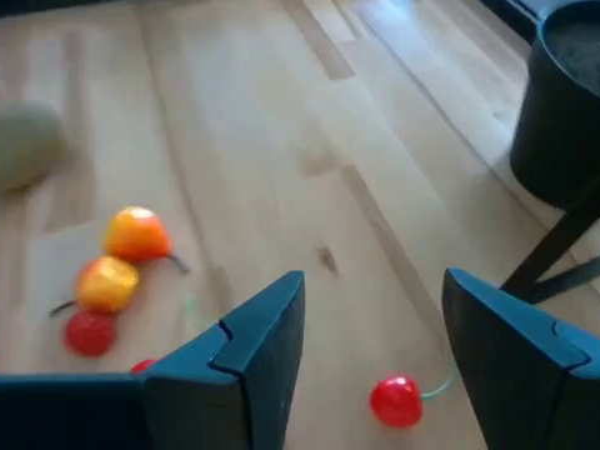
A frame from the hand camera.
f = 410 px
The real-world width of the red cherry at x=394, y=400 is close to 0.024 m.
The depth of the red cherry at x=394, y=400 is 0.192 m.
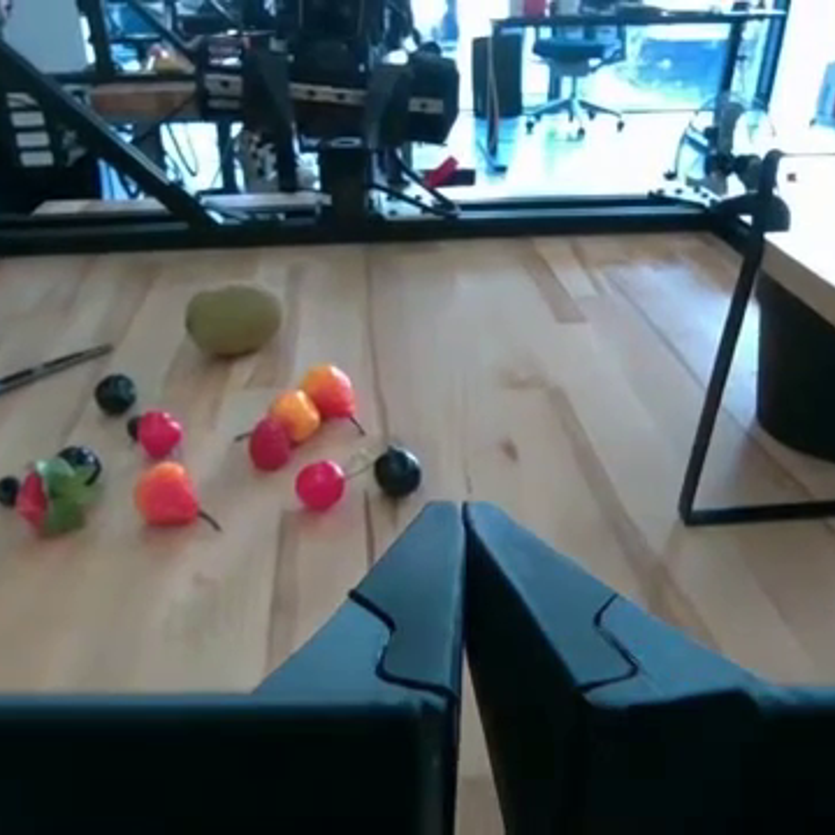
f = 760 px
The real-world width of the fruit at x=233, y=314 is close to 0.063 m.
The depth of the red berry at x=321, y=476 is 0.381 m.
